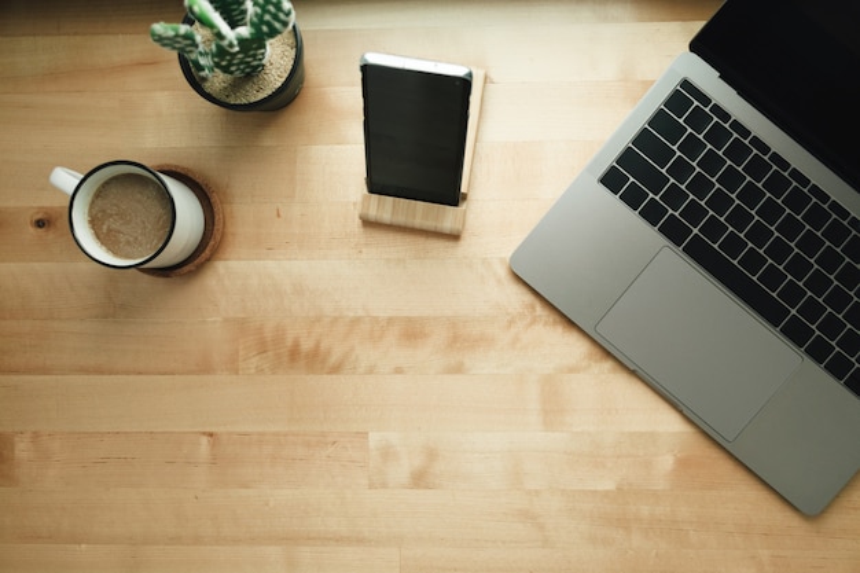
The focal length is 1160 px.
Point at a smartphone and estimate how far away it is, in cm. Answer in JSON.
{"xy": [415, 127], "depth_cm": 81.8}
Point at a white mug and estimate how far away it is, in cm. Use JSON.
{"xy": [176, 223], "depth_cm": 84.1}
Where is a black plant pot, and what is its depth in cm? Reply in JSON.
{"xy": [267, 100], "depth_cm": 86.3}
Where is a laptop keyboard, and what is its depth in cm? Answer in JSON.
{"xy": [749, 223], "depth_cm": 85.3}
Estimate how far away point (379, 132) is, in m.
0.83
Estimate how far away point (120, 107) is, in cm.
91.3
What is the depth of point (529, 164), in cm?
90.0
